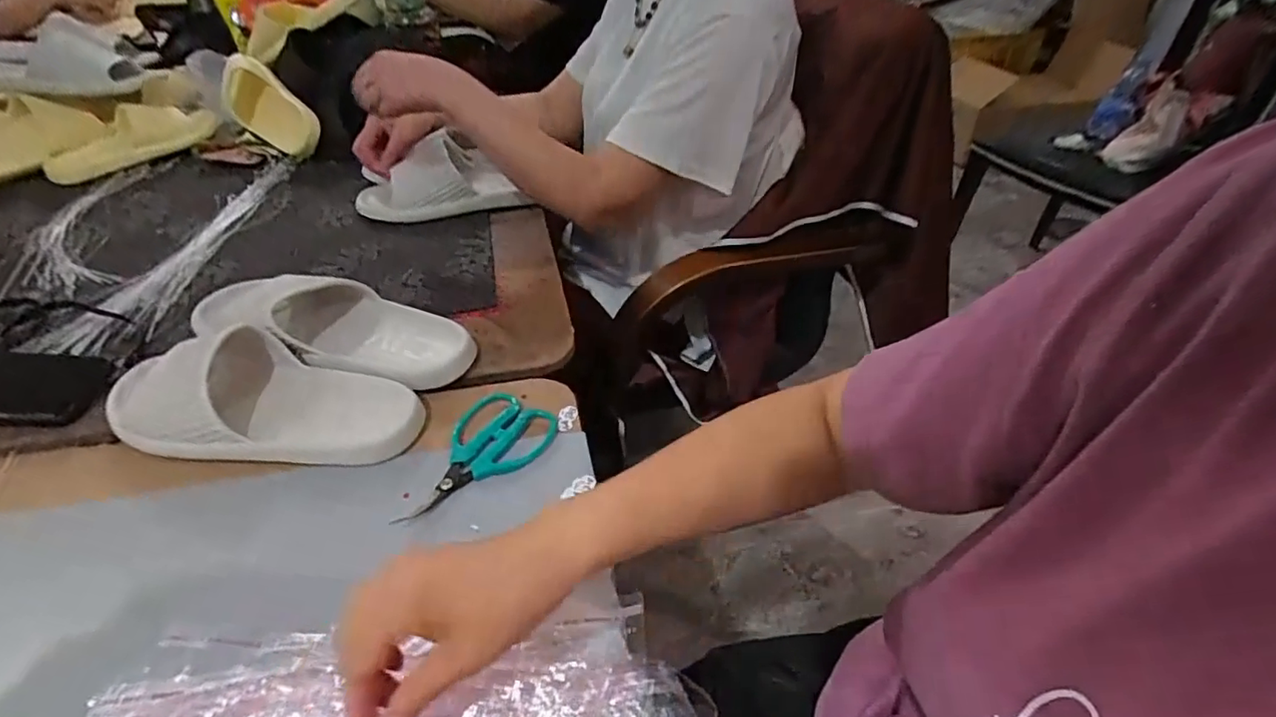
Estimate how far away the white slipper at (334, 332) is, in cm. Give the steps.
Edge pixels: (211, 294), (476, 356)
Physical size across the line of sight ≈ 26.8 cm
Apparent size = √((476 - 211)² + (356 - 294)²) = 272 px
Focal length ≈ 590 px
Distance = focal length · physical size / apparent size = 590 · 26.8 / 272 = 58.1 cm
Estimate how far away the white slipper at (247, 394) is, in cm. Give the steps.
Edge pixels: (106, 400), (427, 415)
Physical size across the line of sight ≈ 27.3 cm
Apparent size = √((427 - 106)² + (415 - 400)²) = 321 px
Distance = focal length · physical size / apparent size = 590 · 27.3 / 321 = 50.2 cm
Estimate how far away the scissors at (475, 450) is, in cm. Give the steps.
Edge pixels: (390, 521), (546, 449)
Physical size across the line of sight ≈ 14.1 cm
Apparent size = √((546 - 390)² + (521 - 449)²) = 172 px
Distance = focal length · physical size / apparent size = 590 · 14.1 / 172 = 48.4 cm
